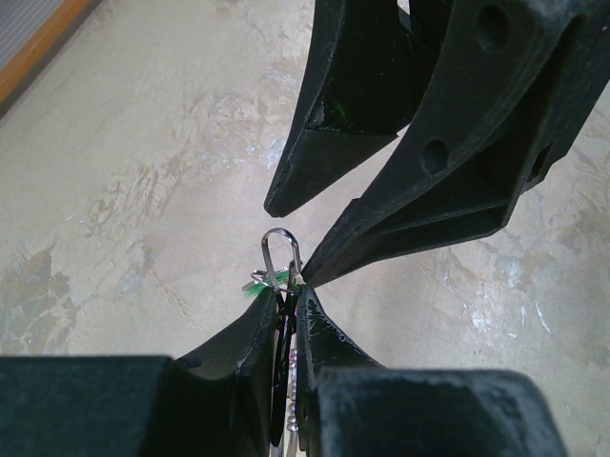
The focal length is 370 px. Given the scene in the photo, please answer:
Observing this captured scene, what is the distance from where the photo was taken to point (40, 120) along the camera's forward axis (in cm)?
34.3

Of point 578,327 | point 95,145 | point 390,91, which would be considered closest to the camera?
point 390,91

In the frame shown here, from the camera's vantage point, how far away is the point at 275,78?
0.347m

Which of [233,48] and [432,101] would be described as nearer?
[432,101]

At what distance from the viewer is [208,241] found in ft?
0.949

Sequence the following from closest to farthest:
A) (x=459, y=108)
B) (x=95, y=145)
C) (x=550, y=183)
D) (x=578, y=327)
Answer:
(x=459, y=108) < (x=578, y=327) < (x=550, y=183) < (x=95, y=145)

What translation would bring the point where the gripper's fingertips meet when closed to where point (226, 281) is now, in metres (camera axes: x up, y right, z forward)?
(-0.012, -0.054, 0.128)

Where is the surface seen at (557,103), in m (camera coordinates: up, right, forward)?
(0.028, 0.053, 0.079)

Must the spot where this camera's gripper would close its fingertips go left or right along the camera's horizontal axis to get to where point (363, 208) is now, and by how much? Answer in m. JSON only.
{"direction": "right", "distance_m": 0.025}

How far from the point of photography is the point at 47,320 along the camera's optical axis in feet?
0.892

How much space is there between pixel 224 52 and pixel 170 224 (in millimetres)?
185

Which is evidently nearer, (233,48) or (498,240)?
(498,240)

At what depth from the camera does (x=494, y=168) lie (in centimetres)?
11.5

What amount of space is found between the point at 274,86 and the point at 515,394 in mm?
349

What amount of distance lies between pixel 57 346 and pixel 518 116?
1.023 ft

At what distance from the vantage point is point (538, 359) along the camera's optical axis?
0.245 meters

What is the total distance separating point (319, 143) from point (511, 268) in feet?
0.654

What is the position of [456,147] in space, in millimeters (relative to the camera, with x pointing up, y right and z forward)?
(20, 34, 86)

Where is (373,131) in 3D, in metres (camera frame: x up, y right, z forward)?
(0.041, 0.026, 0.153)

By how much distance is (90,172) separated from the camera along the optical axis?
1.046 feet

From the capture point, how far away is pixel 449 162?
0.089 meters

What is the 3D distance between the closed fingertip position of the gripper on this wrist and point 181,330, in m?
0.150

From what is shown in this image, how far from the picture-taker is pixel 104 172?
31.8cm

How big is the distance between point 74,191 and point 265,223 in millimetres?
169

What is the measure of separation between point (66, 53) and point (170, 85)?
12.5cm

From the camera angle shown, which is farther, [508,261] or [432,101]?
[508,261]

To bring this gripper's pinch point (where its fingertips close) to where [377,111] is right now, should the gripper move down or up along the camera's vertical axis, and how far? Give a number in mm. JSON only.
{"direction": "up", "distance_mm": 72}
